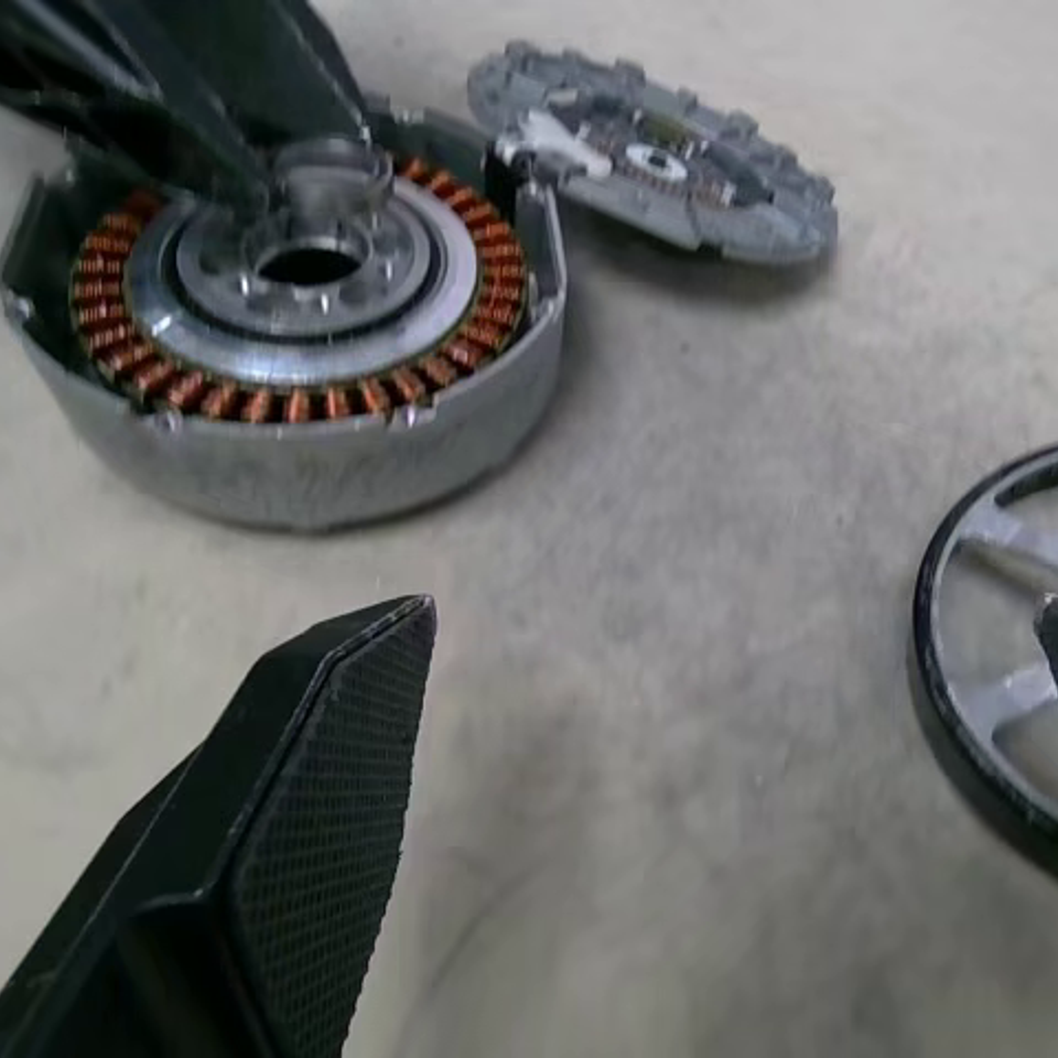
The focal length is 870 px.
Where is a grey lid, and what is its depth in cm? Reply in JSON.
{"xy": [684, 170], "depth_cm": 19.9}
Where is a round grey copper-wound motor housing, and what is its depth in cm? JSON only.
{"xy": [278, 474], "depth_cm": 12.7}
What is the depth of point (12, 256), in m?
0.13
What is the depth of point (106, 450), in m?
0.13
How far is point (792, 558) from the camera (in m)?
0.15
